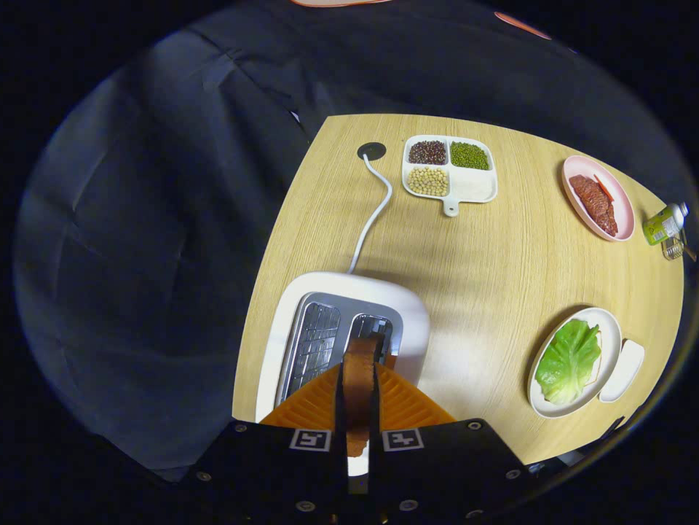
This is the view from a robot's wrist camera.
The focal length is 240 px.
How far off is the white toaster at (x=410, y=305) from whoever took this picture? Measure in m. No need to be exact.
Looks like 0.17 m.
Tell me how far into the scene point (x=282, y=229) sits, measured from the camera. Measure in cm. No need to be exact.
Looks like 43 cm.
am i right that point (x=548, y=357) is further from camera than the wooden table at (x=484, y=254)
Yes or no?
no
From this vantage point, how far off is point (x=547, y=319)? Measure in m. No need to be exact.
Roughly 0.25 m.
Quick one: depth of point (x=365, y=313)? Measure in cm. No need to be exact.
Roughly 18 cm from the viewpoint.
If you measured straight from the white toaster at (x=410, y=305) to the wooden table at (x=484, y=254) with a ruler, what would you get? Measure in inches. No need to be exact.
Looks like 9 in.
